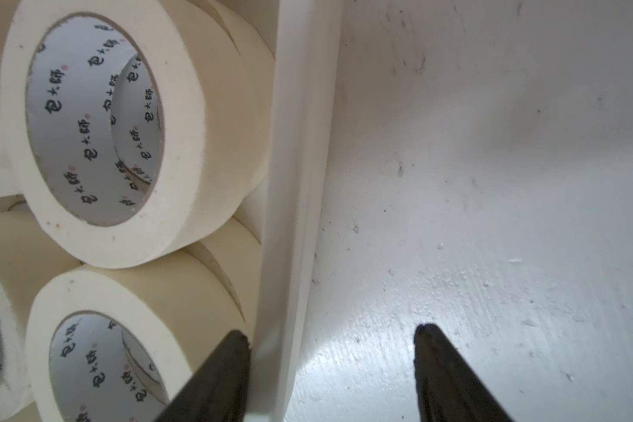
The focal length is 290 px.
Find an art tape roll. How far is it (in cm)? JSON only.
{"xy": [162, 306], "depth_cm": 12.4}
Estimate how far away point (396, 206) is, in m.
0.16
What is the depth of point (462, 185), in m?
0.15
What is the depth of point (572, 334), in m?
0.14
